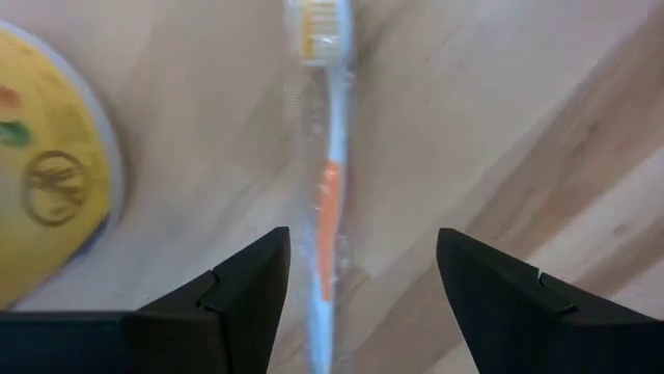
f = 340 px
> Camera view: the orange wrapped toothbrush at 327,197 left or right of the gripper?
left
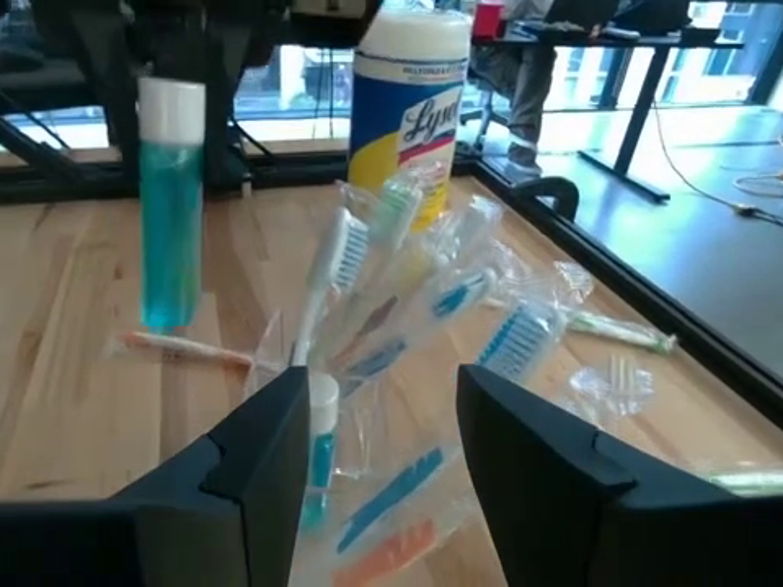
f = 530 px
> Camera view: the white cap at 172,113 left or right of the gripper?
left
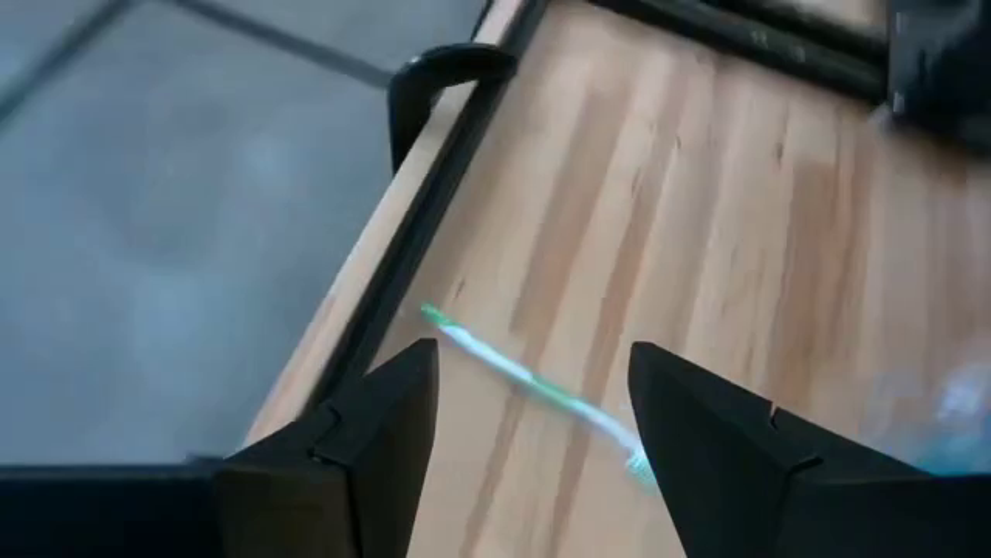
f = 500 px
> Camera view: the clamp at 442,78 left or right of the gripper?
left
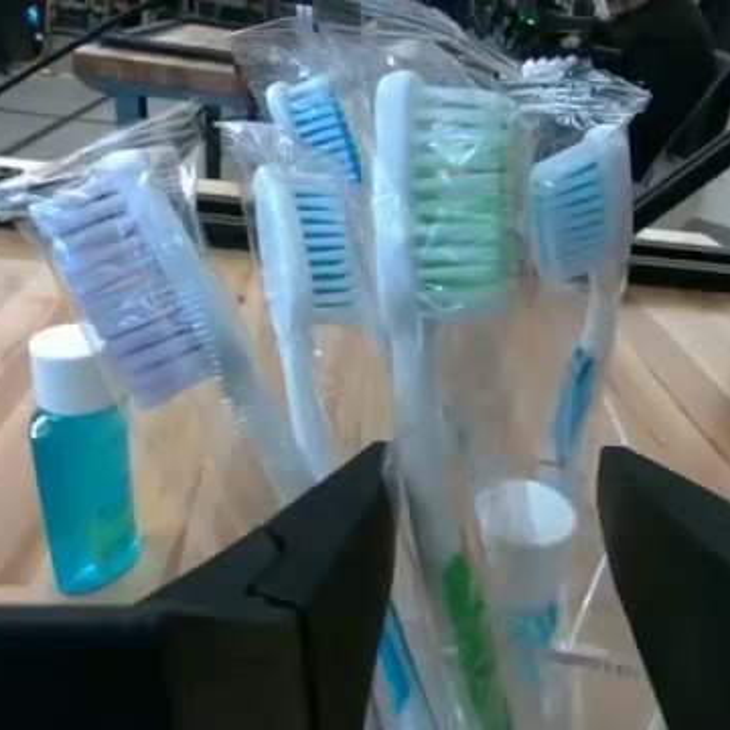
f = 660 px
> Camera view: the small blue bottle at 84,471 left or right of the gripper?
left
